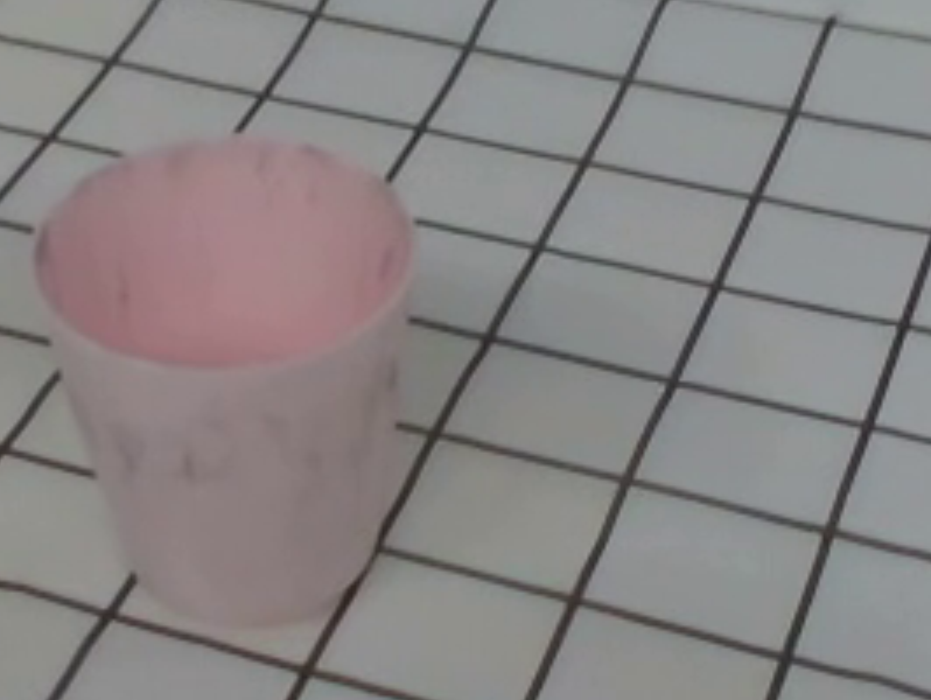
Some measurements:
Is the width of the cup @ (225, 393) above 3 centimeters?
yes

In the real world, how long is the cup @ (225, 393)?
10.9 centimeters

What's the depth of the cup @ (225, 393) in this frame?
41.8 centimeters

